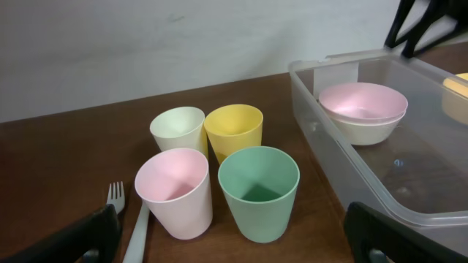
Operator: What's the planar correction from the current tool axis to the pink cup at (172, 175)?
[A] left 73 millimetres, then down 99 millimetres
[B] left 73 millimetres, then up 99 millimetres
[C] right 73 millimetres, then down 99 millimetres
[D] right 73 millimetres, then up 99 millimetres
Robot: A
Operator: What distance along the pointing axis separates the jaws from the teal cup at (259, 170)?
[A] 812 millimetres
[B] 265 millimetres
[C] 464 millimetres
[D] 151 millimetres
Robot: D
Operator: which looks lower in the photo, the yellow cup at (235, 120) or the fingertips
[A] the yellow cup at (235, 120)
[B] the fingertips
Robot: B
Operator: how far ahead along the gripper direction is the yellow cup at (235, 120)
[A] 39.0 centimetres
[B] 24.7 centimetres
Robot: B
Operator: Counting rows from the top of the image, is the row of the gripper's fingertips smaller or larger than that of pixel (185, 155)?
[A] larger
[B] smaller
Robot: A
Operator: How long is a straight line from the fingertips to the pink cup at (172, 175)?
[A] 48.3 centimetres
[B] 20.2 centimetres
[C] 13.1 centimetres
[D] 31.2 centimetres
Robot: B
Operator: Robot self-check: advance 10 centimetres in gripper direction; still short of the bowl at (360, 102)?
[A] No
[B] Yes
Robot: B
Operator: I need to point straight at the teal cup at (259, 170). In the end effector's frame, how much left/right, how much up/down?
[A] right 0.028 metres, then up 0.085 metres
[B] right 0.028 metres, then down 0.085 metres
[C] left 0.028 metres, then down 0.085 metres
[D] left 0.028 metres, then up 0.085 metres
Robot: B
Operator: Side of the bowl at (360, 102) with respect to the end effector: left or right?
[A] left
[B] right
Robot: B
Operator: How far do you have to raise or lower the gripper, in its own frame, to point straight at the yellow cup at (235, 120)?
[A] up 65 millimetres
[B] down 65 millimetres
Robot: B
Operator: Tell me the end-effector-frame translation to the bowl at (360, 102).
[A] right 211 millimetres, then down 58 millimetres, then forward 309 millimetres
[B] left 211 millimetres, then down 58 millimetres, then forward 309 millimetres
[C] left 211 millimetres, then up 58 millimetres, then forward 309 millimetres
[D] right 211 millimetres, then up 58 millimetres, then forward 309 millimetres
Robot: A
